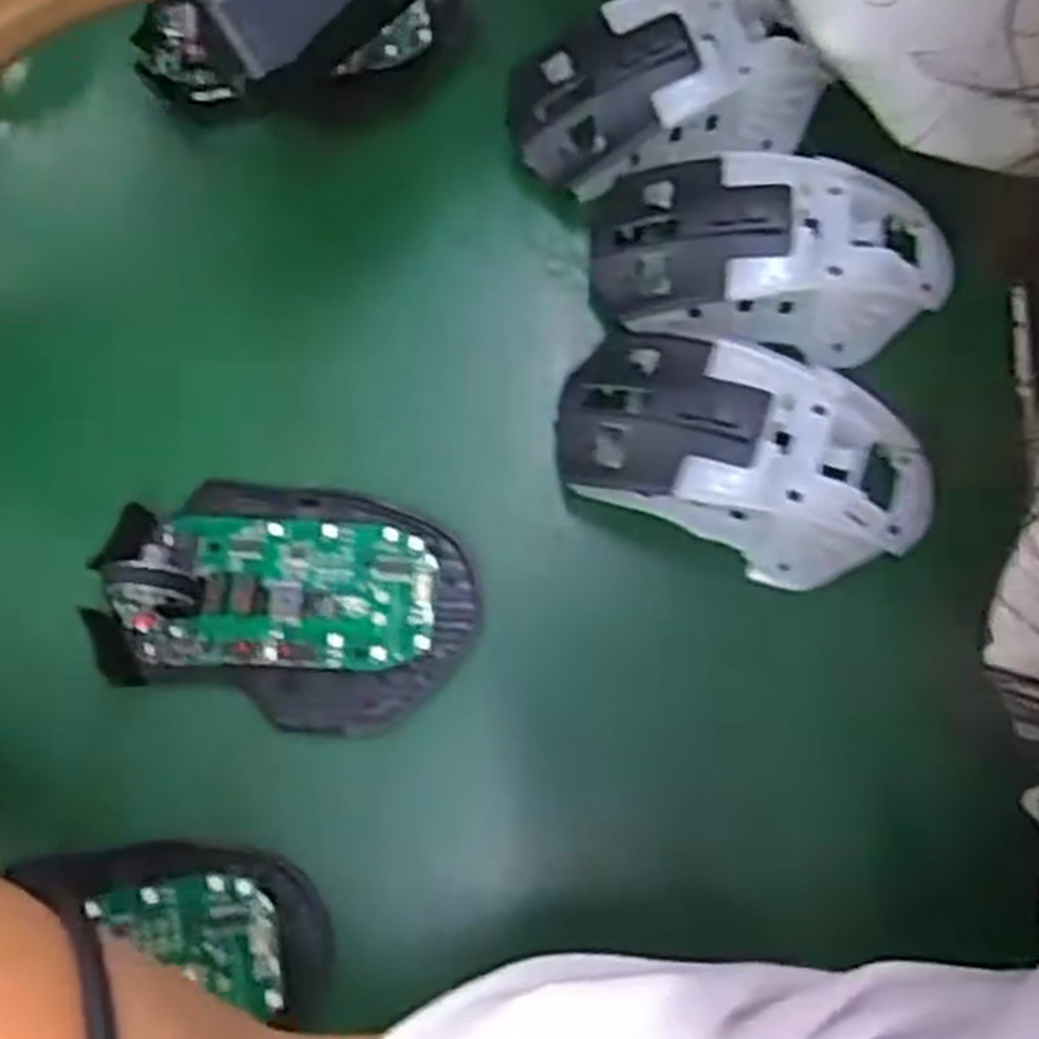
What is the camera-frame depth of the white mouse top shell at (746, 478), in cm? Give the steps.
Edges: (574, 371), (920, 540)
Real size across the line of sight ~ 11.7 cm
Apparent size = sqrt((920 - 574)**2 + (540 - 371)**2) = 385 px
Focal length ~ 1070 px
Distance = focal length * real size / apparent size = 1070 * 11.7 / 385 = 32.5 cm
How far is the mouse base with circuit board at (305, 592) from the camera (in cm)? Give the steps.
Edges: (98, 553), (469, 651)
Real size across the line of sight ~ 11.4 cm
Apparent size = sqrt((469 - 98)**2 + (651 - 553)**2) = 384 px
Distance = focal length * real size / apparent size = 1070 * 11.4 / 384 = 31.8 cm
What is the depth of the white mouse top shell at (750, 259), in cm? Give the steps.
Edges: (591, 218), (952, 287)
Real size across the line of sight ~ 11.9 cm
Apparent size = sqrt((952 - 591)**2 + (287 - 218)**2) = 368 px
Distance = focal length * real size / apparent size = 1070 * 11.9 / 368 = 34.6 cm
